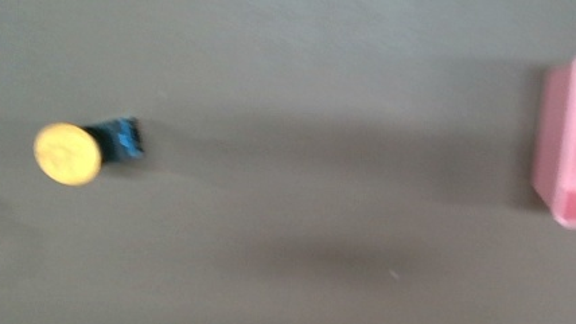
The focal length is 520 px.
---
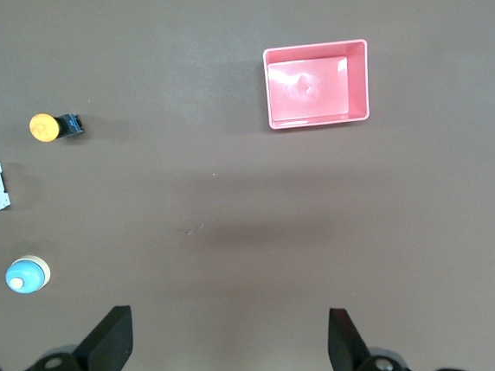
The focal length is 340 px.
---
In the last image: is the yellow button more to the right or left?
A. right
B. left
B

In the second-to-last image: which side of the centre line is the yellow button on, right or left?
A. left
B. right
A

